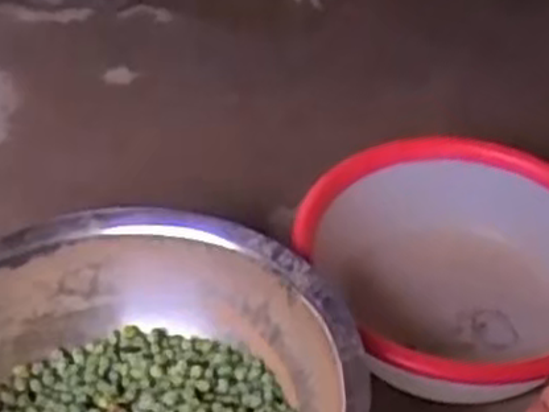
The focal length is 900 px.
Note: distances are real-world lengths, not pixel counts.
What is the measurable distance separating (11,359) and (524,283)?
0.576 metres

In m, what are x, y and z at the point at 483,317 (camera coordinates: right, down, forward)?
(0.241, 0.129, 1.025)

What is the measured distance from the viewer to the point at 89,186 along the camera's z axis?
134.4cm

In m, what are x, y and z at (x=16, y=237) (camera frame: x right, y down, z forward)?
(-0.269, 0.032, 0.967)

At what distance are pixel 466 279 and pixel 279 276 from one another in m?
0.253

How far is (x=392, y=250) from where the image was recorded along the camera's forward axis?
1047 millimetres

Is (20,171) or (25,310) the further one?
(20,171)

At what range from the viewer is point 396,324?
0.999 meters

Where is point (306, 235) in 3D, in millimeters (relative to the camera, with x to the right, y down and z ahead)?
(37, 33, 1016)

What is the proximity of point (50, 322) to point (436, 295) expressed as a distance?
1.394 ft

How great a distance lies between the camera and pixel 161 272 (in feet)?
3.227

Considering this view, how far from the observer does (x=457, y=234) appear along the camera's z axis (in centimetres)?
106.1

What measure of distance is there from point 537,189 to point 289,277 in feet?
1.202

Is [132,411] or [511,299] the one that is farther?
[511,299]

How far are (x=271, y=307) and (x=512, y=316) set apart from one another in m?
0.293

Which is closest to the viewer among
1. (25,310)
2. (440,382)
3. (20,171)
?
(440,382)

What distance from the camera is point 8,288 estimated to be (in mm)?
951

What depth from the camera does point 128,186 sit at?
1327 mm

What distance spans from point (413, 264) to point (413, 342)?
9.9cm

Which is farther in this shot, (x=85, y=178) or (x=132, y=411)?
(x=85, y=178)

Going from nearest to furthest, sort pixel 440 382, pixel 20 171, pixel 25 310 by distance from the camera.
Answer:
pixel 440 382 → pixel 25 310 → pixel 20 171

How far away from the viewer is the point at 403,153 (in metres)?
1.071

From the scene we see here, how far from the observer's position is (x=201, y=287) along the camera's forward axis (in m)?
0.979
